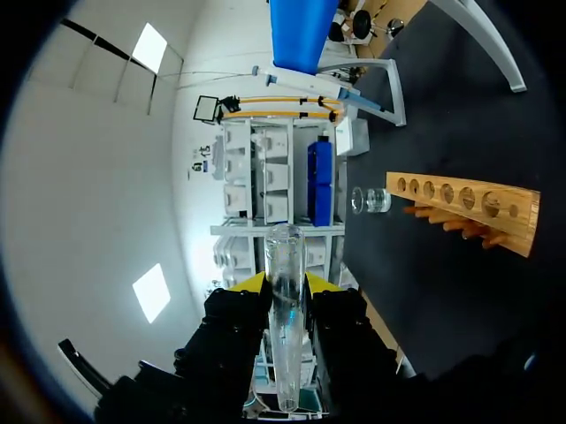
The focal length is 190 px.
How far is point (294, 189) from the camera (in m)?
2.385
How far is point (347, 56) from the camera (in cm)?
194.7
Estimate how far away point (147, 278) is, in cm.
162.4
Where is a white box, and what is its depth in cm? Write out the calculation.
Location: (276, 174)
Edges: (276, 163), (276, 190)
Span in pixels = 190 - 163 = 27 px
Real span: about 25.2 cm
Distance from the camera = focal length * real span / span in pixels = 190 * 25.2 / 27 = 177.3 cm
